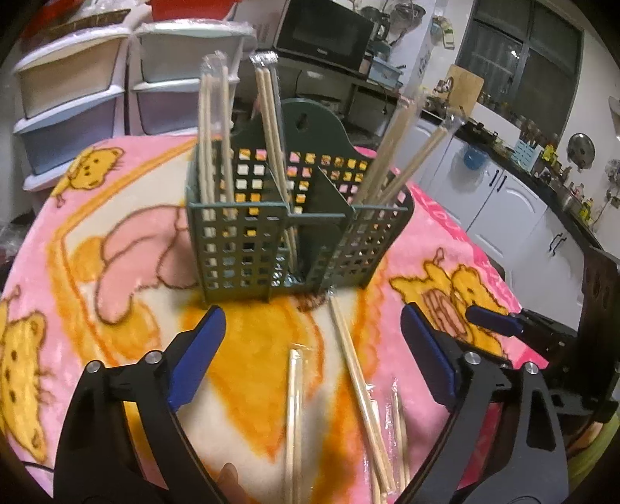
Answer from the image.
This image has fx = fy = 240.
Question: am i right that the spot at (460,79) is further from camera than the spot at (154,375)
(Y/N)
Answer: Y

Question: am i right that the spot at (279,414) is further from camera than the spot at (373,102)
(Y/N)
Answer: N

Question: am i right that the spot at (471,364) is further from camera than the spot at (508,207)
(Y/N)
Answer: N

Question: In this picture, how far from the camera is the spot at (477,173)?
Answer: 1219mm

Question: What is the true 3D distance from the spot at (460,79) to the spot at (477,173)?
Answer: 922mm

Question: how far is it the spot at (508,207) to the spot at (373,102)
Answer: 1192mm

